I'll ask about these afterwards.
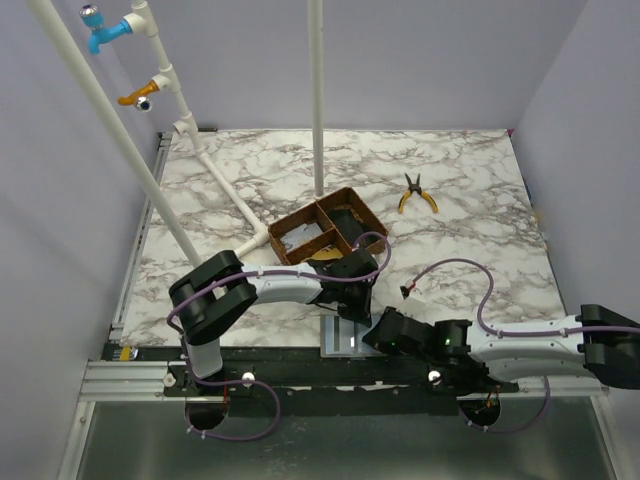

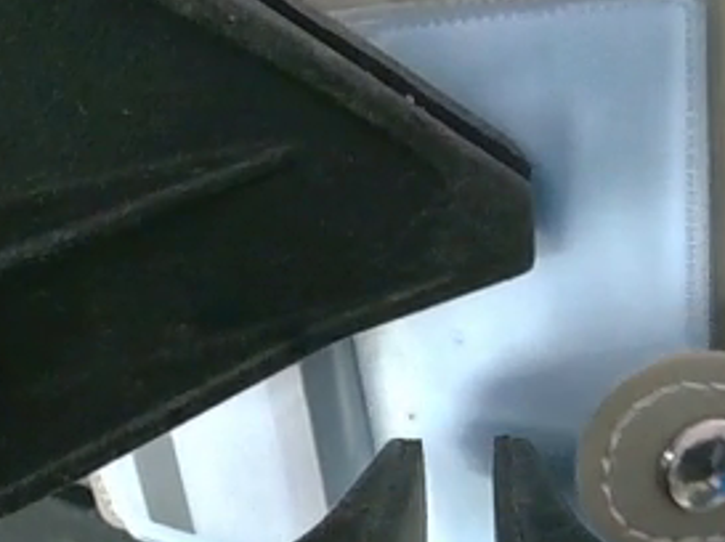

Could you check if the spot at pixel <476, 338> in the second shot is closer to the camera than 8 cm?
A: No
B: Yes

A

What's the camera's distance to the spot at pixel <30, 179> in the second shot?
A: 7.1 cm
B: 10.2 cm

B

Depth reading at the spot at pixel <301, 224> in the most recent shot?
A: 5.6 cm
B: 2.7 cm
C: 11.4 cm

C

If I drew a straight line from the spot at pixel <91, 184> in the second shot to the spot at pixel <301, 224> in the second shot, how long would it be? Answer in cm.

2.2 cm

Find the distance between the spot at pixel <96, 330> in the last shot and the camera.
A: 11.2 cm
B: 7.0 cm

A

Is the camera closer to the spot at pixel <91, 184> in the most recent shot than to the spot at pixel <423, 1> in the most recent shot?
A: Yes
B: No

A

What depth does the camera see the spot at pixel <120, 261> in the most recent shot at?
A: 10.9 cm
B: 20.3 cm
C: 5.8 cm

A

